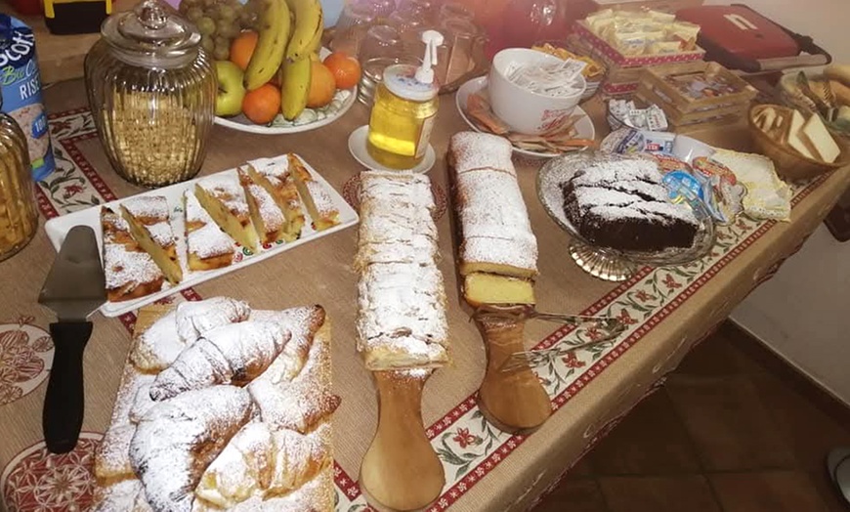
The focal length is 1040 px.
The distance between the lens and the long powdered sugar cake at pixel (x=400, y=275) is 1.19 m.
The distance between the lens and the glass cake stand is 1.33 m.
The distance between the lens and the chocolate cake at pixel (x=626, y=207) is 1.33 m.
